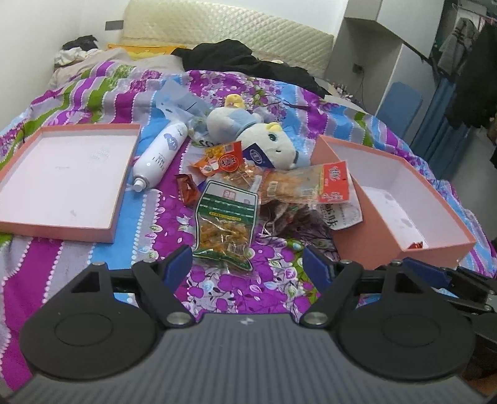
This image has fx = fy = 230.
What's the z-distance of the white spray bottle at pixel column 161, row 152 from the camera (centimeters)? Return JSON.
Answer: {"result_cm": 41.6}
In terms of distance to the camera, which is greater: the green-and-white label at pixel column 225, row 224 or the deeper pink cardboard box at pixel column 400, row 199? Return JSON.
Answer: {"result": "deeper pink cardboard box"}
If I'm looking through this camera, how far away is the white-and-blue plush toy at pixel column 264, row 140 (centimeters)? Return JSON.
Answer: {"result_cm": 46.0}
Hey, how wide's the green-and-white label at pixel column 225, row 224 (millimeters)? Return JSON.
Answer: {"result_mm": 91}
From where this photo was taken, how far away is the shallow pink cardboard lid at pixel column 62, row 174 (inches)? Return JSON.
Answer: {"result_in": 14.1}
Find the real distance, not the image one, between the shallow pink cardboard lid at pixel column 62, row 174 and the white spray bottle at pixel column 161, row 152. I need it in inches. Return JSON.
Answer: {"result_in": 8.8}
